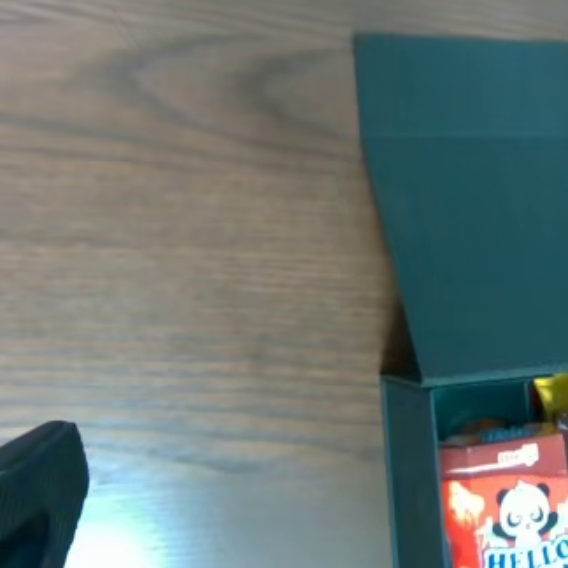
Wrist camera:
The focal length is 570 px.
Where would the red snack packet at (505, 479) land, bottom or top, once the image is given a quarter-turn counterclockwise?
Top.
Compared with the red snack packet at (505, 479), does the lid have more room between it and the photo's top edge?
No.
